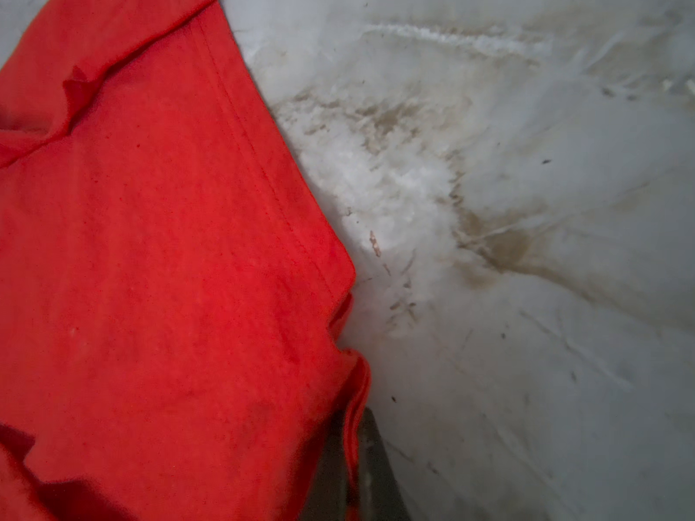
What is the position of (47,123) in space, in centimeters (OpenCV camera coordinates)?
(-18.0, -7.7, 17.7)

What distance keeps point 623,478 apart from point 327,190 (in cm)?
11.6

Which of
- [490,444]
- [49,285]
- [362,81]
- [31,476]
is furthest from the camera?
[49,285]

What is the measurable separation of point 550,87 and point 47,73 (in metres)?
0.271

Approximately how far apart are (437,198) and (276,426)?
0.092m

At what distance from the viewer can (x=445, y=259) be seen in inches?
3.72

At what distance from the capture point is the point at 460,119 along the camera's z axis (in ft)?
0.325

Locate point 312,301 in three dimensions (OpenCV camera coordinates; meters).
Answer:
(-0.013, 0.014, 0.106)

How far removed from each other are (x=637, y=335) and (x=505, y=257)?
3.6 cm

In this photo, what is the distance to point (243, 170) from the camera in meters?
0.125

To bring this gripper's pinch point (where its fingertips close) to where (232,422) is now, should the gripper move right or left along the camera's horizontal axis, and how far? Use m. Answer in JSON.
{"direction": "left", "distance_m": 0.042}

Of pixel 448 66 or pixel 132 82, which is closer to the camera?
pixel 448 66

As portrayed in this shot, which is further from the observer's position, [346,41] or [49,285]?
[49,285]

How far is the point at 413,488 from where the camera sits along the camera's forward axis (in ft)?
0.292

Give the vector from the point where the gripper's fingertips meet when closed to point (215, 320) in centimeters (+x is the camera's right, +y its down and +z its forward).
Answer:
(-5.3, -2.7, 2.2)

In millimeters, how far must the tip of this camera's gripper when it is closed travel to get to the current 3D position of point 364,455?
23

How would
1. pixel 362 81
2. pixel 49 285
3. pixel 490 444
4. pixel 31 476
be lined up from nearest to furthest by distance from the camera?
pixel 490 444 < pixel 362 81 < pixel 31 476 < pixel 49 285

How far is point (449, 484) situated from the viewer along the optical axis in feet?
0.280

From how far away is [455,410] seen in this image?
0.087 meters

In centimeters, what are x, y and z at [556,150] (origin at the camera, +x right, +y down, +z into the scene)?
(6.4, -3.1, 8.7)

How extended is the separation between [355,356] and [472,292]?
0.138 ft

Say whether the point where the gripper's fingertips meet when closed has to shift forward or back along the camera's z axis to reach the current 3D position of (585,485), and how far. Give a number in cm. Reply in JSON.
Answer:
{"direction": "back", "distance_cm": 2.0}

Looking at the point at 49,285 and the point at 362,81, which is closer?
the point at 362,81

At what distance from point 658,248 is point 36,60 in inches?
12.67

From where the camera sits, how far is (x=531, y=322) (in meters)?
0.084

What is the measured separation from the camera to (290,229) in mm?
112

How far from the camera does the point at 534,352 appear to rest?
0.083 meters
